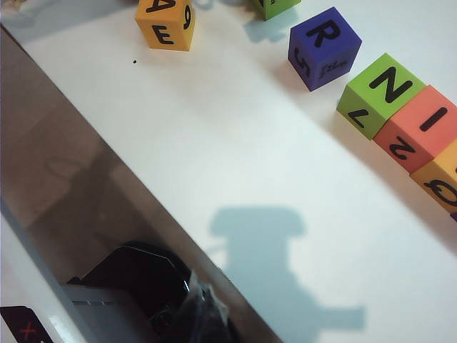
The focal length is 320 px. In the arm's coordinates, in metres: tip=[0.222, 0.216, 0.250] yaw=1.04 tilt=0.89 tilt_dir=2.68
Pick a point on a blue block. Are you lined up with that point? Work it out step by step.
Blue block: pixel (324, 44)
Where the gripper would land, going straight down: (246, 288)
Gap right in the image ~ 0.080 m
Gap up in the image ~ 0.228 m
Image right, in the arm's axes = (cos(yaw), sin(yaw)) = (cos(1.04), sin(1.04)) = (0.506, 0.862)
Image up, in the arm's axes = (-sin(yaw), cos(yaw)) = (-0.862, 0.506)
Move = gap right * image right + gap up * image up = 0.080 * (0.506, 0.862) + 0.228 * (-0.862, 0.506) = (-0.156, 0.184) m
Goal = tip + move = (0.222, 0.216) + (-0.156, 0.184) = (0.066, 0.400) m
Length of the move = sqrt((-0.156)**2 + 0.184**2) = 0.241 m
Lined up (within 0.02 m)? 0.241 >= 0.02, so no
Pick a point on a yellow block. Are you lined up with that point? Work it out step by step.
Yellow block: pixel (166, 21)
Where the gripper would land, going straight down: (246, 288)
Gap right in the image ~ -0.086 m
Gap up in the image ~ 0.272 m
Image right, in the arm's axes = (cos(yaw), sin(yaw)) = (cos(1.04), sin(1.04)) = (0.506, 0.862)
Image up, in the arm's axes = (-sin(yaw), cos(yaw)) = (-0.862, 0.506)
Move = gap right * image right + gap up * image up = -0.086 * (0.506, 0.862) + 0.272 * (-0.862, 0.506) = (-0.278, 0.064) m
Goal = tip + move = (0.222, 0.216) + (-0.278, 0.064) = (-0.056, 0.280) m
Length of the move = sqrt((-0.278)**2 + 0.064**2) = 0.285 m
Lined up (within 0.02 m)? 0.285 >= 0.02, so no
